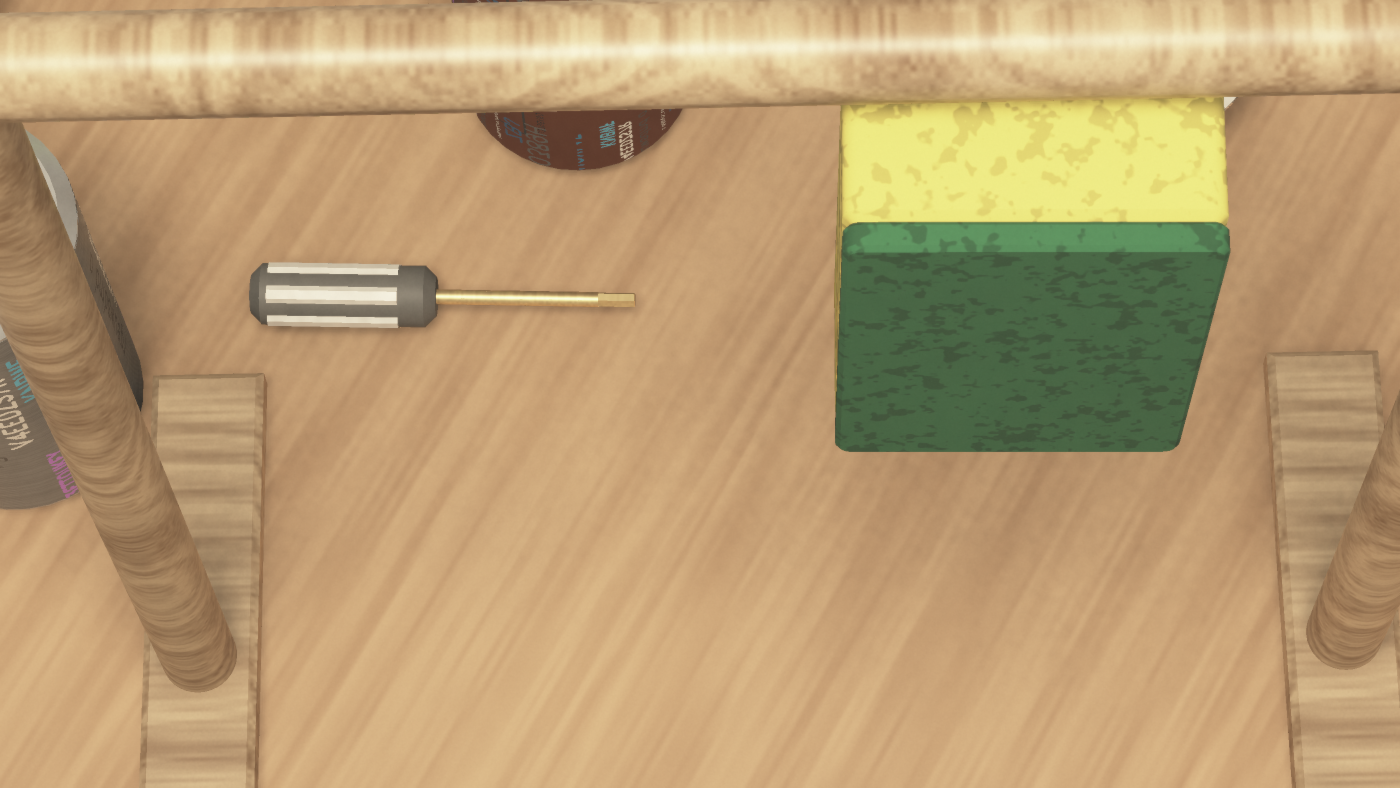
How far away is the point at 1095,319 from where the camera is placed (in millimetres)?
780

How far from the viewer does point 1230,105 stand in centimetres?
115.3

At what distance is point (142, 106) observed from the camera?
0.746 meters

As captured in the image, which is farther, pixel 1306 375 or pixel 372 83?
pixel 1306 375

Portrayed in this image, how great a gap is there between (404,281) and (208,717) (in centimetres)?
13.0

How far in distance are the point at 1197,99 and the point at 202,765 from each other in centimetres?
41.7

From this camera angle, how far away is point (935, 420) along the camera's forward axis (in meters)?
0.832

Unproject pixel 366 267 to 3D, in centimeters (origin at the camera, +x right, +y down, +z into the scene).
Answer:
(-9.0, -3.4, 112.2)

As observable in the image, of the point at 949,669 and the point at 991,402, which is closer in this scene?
the point at 991,402

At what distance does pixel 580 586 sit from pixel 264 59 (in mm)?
385

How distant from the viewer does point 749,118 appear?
1.154 m

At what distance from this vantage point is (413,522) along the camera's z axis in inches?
43.86

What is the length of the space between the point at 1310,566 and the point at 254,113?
43.1cm

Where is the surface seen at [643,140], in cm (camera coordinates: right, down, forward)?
(-1.5, -7.0, 113.9)

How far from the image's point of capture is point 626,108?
29.53 inches

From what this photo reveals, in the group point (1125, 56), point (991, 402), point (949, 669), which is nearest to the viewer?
point (1125, 56)

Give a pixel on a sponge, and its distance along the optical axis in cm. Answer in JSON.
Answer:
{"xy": [1026, 273], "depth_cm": 75.9}

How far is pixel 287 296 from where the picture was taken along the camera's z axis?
1119 mm
